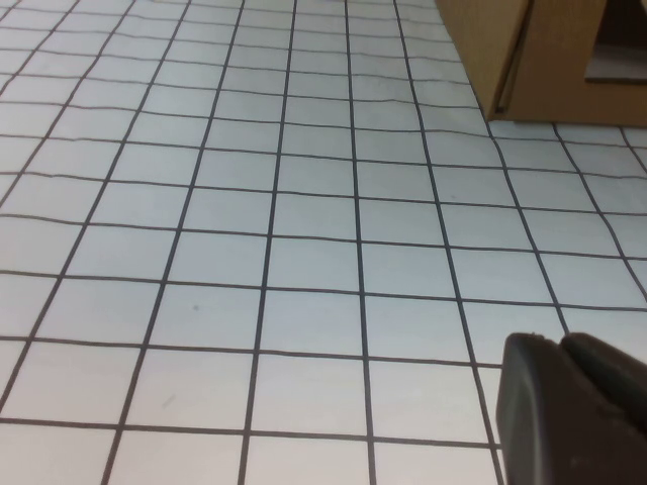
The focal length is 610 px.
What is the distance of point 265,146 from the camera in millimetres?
394

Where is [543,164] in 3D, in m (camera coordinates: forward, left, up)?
(0.399, -0.140, 0.055)

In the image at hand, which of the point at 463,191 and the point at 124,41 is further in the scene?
the point at 124,41

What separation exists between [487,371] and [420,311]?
42mm

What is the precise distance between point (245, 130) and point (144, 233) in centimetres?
11.7

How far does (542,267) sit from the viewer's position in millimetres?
323

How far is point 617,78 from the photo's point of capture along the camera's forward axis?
0.416 metres

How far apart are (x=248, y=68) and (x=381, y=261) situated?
23.3cm

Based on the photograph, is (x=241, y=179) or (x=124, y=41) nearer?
(x=241, y=179)

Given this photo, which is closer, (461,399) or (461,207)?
(461,399)

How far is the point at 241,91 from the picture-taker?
0.447 m

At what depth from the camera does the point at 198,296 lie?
0.955 ft

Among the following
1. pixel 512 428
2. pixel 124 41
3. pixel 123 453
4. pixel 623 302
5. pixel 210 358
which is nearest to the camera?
pixel 512 428

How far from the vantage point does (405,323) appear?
0.286 meters

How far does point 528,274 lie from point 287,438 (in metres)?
0.155

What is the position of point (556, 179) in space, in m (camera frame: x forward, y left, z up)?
(0.386, -0.144, 0.043)

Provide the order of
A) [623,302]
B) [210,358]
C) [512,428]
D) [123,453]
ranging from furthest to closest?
[623,302]
[210,358]
[123,453]
[512,428]

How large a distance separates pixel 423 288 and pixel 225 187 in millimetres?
131

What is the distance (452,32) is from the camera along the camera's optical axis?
1.777 ft

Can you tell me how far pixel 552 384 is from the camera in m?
0.095

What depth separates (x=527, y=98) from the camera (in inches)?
16.51

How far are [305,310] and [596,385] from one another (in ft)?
0.658

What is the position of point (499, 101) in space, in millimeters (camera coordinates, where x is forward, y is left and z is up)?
(428, -120, 102)
